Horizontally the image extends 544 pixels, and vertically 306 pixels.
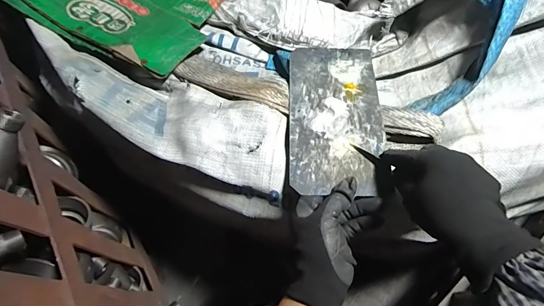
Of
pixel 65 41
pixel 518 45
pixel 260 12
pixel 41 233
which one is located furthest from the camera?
pixel 260 12

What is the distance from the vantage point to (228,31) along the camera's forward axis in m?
0.560

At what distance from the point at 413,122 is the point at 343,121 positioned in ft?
0.289

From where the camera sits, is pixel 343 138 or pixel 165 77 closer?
pixel 343 138

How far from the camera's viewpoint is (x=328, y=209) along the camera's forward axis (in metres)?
0.348

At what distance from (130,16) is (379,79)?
1.292 feet

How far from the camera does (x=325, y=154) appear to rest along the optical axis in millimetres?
410

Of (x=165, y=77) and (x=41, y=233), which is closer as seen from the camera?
(x=41, y=233)

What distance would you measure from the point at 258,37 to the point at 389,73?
0.692 ft

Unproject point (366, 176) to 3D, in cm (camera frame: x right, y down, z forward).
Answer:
(11.1, 2.7, 39.4)

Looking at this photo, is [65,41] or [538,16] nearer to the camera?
[538,16]

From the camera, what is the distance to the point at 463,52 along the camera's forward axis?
0.460 metres

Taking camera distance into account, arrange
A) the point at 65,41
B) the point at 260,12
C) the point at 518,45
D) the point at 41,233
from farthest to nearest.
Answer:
the point at 260,12 > the point at 65,41 > the point at 518,45 > the point at 41,233

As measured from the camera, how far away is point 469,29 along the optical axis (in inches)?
17.82

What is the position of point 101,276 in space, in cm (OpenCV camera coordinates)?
(-27.7, 20.0, 54.9)

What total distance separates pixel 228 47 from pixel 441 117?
0.341 metres

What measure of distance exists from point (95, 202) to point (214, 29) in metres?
0.365

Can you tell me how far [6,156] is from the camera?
0.349 metres

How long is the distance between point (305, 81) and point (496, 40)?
0.767 feet

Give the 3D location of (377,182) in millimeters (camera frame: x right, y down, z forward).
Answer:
(121, 34, 388)

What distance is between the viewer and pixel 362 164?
1.321ft

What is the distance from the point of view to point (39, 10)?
1.560 feet

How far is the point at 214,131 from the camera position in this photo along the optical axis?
0.433 metres
